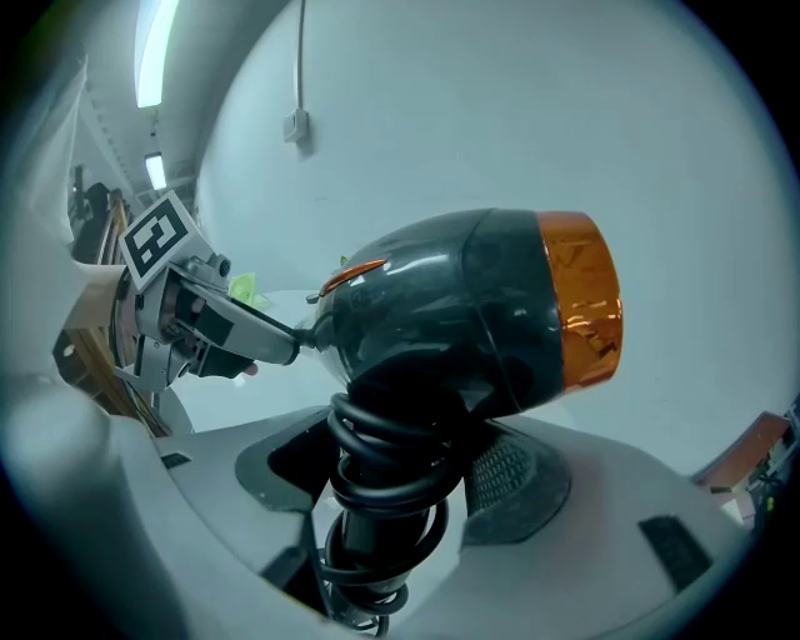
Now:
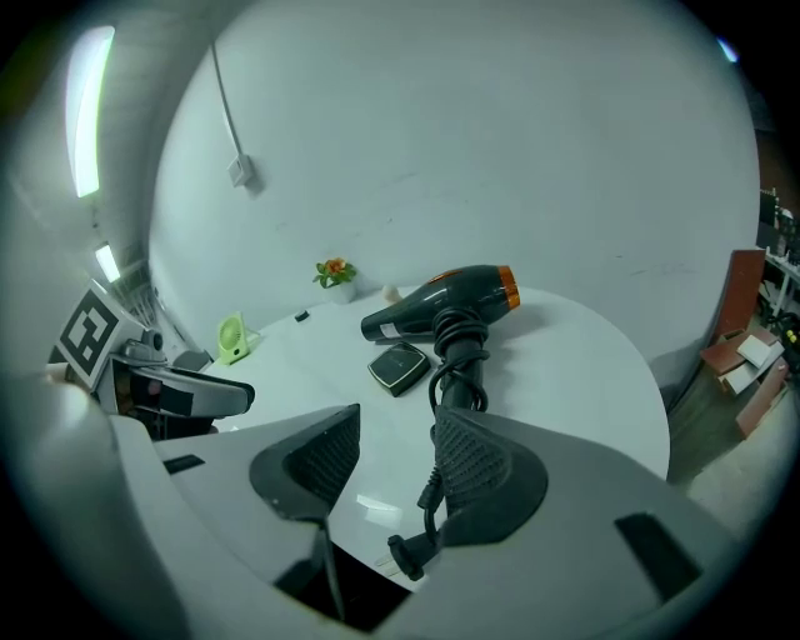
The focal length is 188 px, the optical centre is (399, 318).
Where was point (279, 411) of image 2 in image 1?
[248, 412]
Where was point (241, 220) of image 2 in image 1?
[285, 177]
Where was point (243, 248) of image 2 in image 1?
[279, 205]
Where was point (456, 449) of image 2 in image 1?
on the gripper
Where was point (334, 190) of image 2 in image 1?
[384, 180]
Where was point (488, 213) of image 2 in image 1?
hidden
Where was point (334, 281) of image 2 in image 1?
hidden
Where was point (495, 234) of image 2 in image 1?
hidden
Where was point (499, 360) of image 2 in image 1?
hidden
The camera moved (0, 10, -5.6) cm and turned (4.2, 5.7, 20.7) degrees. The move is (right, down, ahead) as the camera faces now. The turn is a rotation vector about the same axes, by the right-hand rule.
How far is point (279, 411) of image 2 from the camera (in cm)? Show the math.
Match in image 1: (248, 412)
Lens distortion: too large to triangulate
Estimated depth ≈ 26.5 cm
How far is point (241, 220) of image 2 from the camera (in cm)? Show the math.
Match in image 1: (285, 177)
Lens distortion: too large to triangulate
Estimated depth ≈ 58.6 cm
